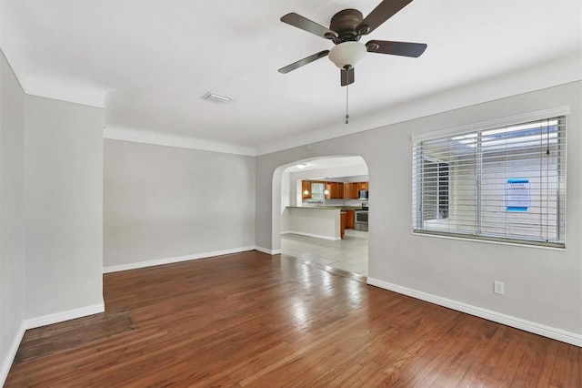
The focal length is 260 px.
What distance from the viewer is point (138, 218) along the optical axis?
15.6 feet

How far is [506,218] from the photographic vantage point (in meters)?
2.76

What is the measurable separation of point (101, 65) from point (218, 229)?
3.91 metres

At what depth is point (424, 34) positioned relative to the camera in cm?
199

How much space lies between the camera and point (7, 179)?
2027mm

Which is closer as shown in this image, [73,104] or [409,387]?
[409,387]

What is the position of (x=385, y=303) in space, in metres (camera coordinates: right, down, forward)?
(1.16, 1.35, 3.22)

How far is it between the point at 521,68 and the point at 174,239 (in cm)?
564

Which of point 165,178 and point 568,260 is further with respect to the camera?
point 165,178

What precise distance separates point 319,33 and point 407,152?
2370mm

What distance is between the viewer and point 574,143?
7.71ft

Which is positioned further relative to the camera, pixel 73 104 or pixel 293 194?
pixel 293 194

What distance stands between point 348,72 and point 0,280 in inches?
118

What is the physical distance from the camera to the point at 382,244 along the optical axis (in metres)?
3.80

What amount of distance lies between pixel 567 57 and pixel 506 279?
214cm

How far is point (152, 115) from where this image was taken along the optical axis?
3.86 m

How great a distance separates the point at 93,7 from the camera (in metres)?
1.69

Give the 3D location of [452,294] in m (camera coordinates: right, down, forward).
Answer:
(1.90, 1.18, 3.08)

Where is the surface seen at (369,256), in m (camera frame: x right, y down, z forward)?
(1.19, 0.94, 3.95)

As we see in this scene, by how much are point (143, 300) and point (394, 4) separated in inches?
154

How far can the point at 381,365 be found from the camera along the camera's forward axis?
2057 millimetres

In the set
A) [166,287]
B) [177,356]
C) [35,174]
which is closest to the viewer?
[177,356]

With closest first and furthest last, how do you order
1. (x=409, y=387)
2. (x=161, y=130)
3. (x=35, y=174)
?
(x=409, y=387), (x=35, y=174), (x=161, y=130)
